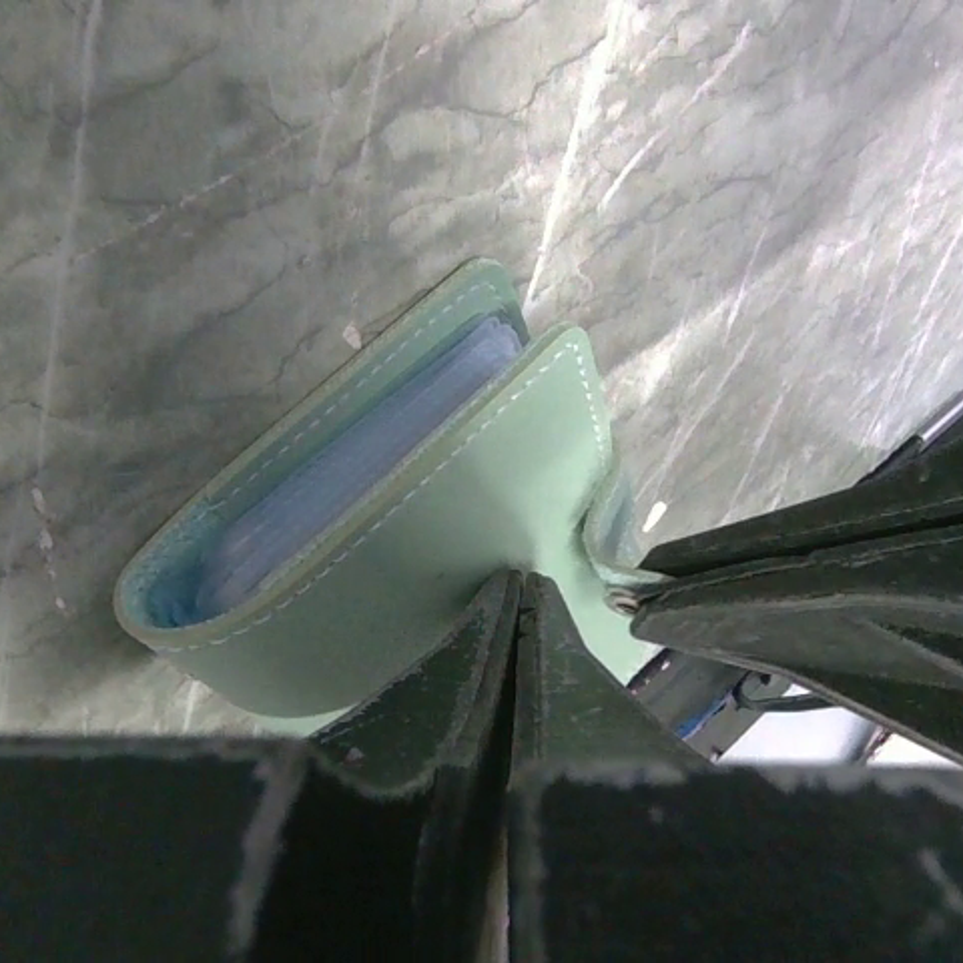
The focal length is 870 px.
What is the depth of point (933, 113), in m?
0.240
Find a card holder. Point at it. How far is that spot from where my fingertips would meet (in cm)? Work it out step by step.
Where the fingertips would meet: pixel (521, 589), depth ~ 14.9 cm
Card holder: pixel (504, 496), depth ~ 13.3 cm
Forward = object depth - fingertip depth = 13.3 - 14.9 = -1.6 cm
Right of the fingertips ~ -0.2 cm
Down from the fingertips ~ -1.6 cm
Total distance = sqrt(forward**2 + right**2 + down**2) = sqrt((-1.6)**2 + (-0.2)**2 + (-1.6)**2) = 2.3 cm
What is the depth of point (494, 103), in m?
0.127
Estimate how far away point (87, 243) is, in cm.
9.5
